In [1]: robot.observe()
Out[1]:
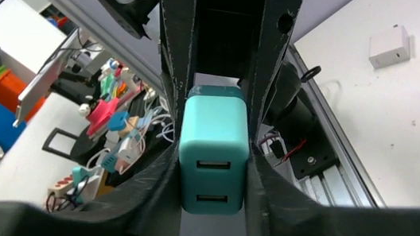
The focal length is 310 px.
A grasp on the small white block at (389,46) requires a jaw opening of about 75 millimetres.
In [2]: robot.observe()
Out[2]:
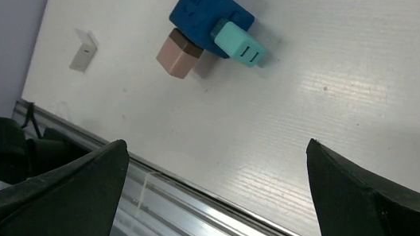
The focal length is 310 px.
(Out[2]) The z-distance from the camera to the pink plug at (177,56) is 348 millimetres.
